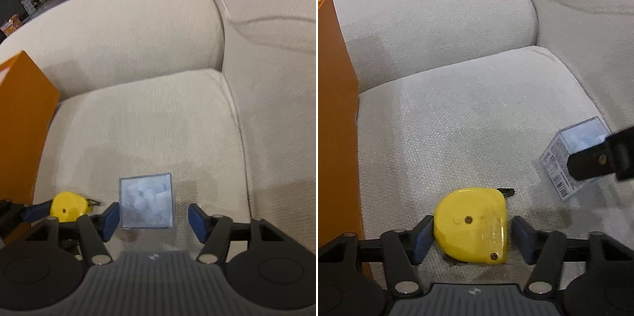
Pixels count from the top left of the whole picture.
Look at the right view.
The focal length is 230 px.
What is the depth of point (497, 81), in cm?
23.8
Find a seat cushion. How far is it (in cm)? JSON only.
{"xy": [467, 122], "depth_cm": 20.6}
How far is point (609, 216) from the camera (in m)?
0.177
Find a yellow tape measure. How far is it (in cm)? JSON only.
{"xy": [471, 228], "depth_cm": 13.0}
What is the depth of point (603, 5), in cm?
19.1
